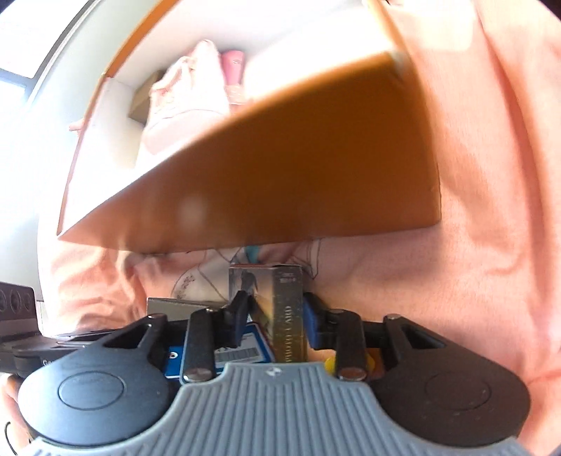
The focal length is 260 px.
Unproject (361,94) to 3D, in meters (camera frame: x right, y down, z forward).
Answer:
(0.015, -0.026, 0.041)

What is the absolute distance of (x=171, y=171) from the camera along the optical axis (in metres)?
0.08

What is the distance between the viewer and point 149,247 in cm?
21.8

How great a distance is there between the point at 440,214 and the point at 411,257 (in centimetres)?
2.7

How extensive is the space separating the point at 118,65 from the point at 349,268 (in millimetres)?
337

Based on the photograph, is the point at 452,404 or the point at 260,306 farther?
the point at 260,306

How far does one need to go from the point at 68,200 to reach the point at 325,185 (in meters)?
0.25

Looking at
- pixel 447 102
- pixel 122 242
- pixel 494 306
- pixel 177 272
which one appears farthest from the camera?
pixel 177 272

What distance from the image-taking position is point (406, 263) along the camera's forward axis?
122 mm

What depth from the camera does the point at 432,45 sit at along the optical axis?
0.382 ft

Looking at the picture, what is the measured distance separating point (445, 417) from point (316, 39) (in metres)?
0.25

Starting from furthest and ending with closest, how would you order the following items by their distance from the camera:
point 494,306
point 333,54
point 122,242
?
point 122,242 → point 333,54 → point 494,306

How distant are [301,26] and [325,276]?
22.5 centimetres

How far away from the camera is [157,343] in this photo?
0.07 metres

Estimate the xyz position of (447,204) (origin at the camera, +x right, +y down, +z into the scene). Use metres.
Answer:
(0.088, -0.016, 0.113)

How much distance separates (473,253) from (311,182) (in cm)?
9.0

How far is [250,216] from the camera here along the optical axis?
0.12 metres

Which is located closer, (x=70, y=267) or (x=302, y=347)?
(x=302, y=347)

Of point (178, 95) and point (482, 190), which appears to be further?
point (178, 95)

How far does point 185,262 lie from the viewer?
218 mm

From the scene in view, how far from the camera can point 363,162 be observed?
0.217 feet

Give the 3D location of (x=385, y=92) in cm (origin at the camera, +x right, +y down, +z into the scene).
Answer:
(1.9, -2.6, 3.9)

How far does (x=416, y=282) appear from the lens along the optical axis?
117mm
